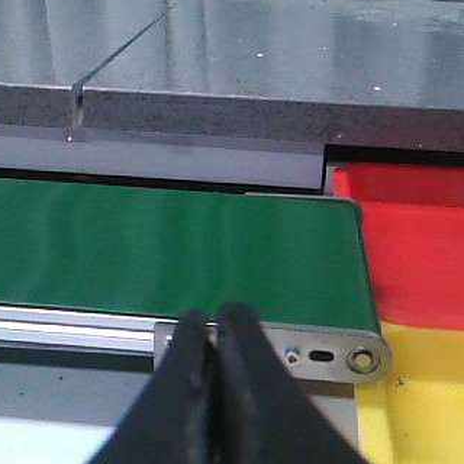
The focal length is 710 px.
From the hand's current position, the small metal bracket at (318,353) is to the right.
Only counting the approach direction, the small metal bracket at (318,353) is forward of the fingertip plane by 7.6in.
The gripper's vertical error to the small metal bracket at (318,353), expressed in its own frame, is 5.2in down.
